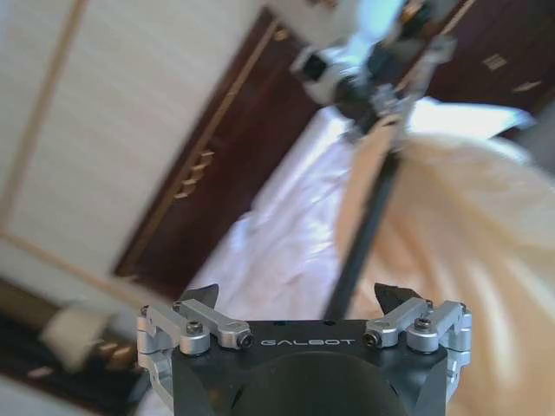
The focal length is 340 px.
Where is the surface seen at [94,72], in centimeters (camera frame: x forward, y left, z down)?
(186.3, 101.8, -77.2)

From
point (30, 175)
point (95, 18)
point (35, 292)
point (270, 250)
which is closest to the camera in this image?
point (270, 250)

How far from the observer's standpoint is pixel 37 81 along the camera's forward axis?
6.224ft

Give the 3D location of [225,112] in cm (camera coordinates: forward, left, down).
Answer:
(188.4, 29.9, -55.5)

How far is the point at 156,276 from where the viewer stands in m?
2.40

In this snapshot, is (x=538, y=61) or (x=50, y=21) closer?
(x=538, y=61)

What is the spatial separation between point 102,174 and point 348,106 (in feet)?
6.65

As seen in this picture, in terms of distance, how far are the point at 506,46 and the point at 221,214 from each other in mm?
1639

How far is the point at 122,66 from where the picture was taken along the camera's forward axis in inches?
72.57

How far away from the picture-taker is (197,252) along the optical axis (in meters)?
2.30

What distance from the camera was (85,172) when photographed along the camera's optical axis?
2.12 meters

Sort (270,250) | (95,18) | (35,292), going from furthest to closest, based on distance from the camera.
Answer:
1. (35,292)
2. (95,18)
3. (270,250)

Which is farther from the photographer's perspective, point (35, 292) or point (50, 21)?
point (35, 292)

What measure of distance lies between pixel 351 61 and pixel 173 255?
2034 millimetres

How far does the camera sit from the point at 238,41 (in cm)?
176.8

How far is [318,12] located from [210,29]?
0.56 meters

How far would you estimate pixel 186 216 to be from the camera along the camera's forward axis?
2181 mm

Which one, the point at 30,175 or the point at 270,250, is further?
the point at 30,175

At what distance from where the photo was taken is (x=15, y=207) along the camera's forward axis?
2250mm

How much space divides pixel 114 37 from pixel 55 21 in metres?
0.30

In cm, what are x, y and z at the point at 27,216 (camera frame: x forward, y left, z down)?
(227.6, 169.4, 2.4)

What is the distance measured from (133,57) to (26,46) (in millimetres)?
579

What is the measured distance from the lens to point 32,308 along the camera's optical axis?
261.8cm
